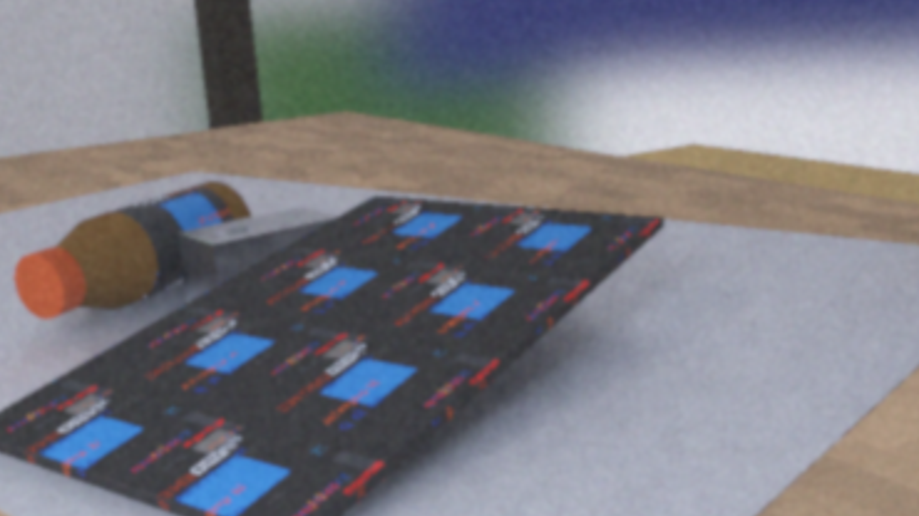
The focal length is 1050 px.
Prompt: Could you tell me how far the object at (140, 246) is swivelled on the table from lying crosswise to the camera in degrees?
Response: 64

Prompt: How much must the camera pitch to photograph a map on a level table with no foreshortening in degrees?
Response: 75

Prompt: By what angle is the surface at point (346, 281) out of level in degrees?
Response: 9

